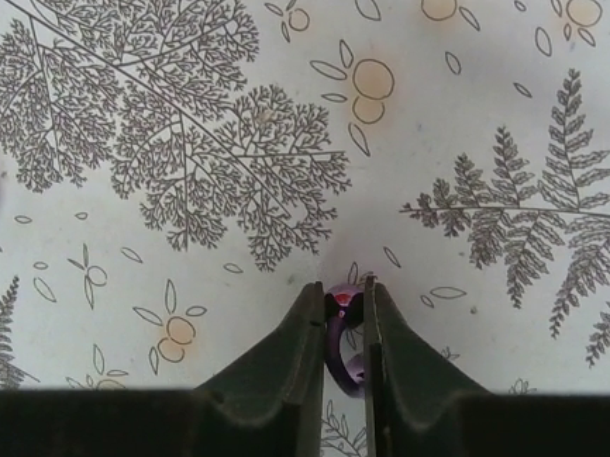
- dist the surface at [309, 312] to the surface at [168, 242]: 0.07 m
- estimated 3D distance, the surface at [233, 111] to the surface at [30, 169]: 0.07 m
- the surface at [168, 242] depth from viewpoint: 0.17 m
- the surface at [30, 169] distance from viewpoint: 0.18 m
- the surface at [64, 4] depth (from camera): 0.16 m
